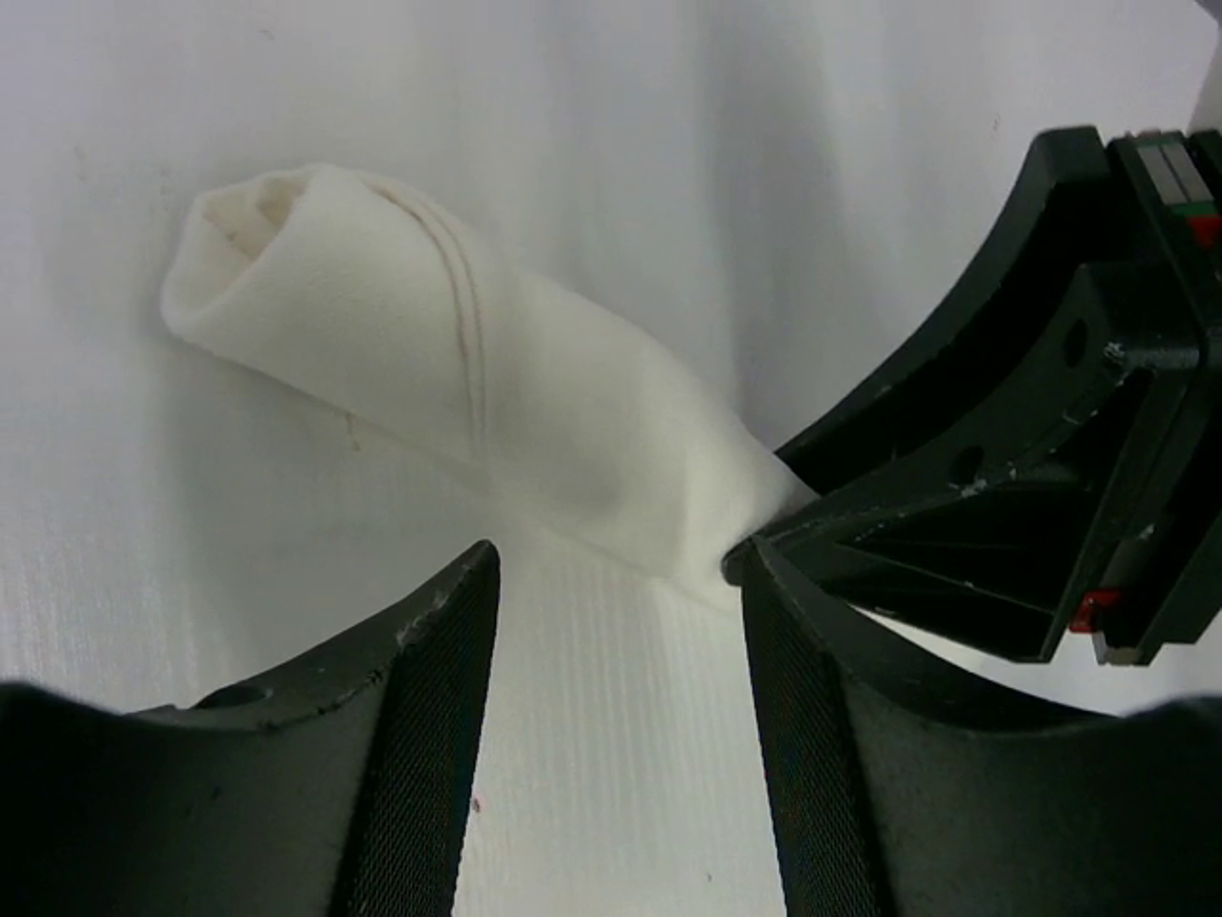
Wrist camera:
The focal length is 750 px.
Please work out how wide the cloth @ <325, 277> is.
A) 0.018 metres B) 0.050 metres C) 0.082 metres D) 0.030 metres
B
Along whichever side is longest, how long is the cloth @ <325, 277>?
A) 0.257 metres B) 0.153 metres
B
